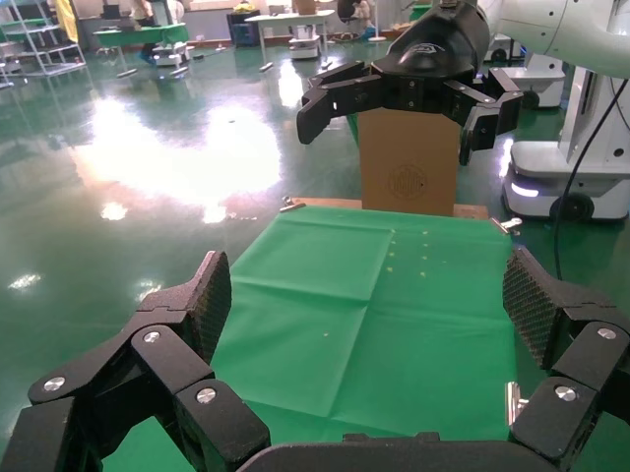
- Roughly how far is the spot at pixel [491, 301] from the spot at pixel [402, 425] in the actual scene in metres? Answer in JSON.
- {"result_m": 0.358}
- Roughly how far is the spot at pixel [414, 275] from the spot at pixel [495, 354] in the actual scene in metres? Answer in JSON.
- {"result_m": 0.251}
- Roughly how far is the spot at pixel [297, 218] from the spot at pixel [339, 402] in the actual scene in metres? Answer in JSON.
- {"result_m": 0.567}
- Of the spot at pixel [339, 402] and the spot at pixel [297, 218], which lies nearer to the camera? Answer in JSON.
- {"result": "spot at pixel [339, 402]"}
